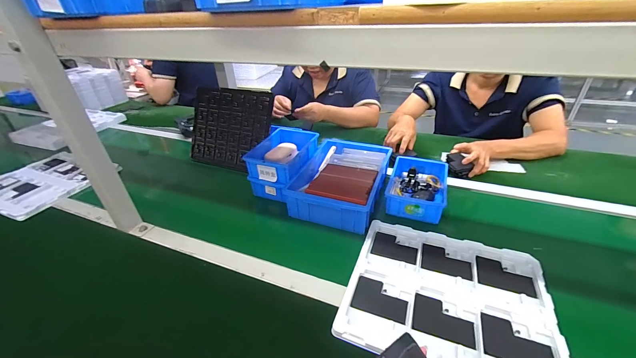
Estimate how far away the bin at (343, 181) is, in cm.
73.1
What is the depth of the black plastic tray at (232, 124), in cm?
89.4
